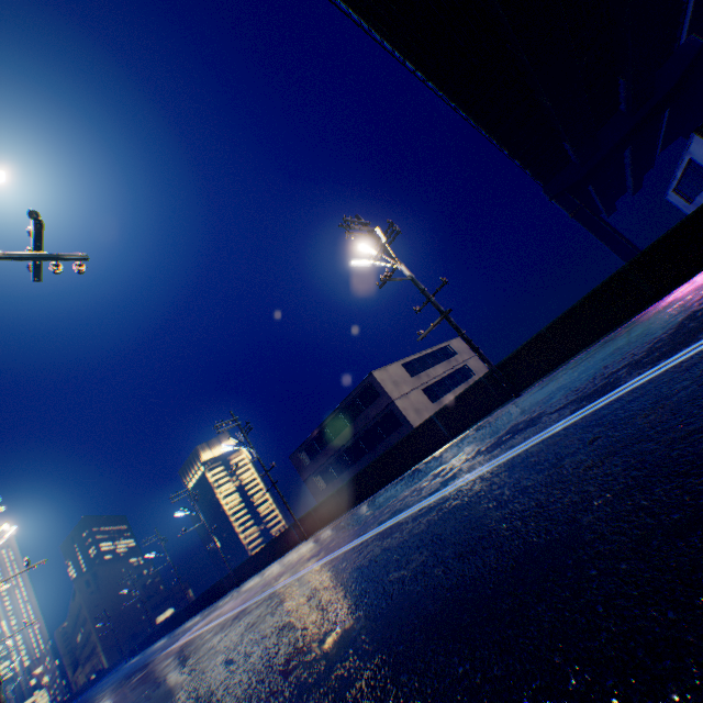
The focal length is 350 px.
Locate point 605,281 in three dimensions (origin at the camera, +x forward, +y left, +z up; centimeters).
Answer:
(1064, -770, 211)

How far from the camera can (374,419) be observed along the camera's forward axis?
30.4 meters

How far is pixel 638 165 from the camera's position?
2130 inches

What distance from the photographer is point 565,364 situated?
38.1 feet

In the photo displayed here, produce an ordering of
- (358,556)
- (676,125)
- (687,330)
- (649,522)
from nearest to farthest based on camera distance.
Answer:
1. (649,522)
2. (687,330)
3. (358,556)
4. (676,125)

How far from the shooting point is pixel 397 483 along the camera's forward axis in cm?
1441

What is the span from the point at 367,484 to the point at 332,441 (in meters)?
16.4

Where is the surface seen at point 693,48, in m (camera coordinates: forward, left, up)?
(31.69, -30.85, 27.28)

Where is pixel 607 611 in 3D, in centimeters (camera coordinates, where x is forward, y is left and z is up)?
(164, -120, -121)

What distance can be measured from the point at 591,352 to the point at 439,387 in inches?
1051

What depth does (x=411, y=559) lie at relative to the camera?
14.1 ft

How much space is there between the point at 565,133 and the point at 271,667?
1458 inches

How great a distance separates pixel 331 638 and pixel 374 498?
12.6 meters

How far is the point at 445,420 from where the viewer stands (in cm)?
1483

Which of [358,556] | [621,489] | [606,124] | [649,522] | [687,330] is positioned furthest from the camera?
[606,124]

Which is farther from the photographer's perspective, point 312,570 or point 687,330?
point 312,570

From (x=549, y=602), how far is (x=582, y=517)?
800 millimetres

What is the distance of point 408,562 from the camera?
14.1ft

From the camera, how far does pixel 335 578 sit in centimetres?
631

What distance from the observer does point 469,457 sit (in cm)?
809

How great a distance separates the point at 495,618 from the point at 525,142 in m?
35.8

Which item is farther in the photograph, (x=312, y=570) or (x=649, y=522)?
(x=312, y=570)
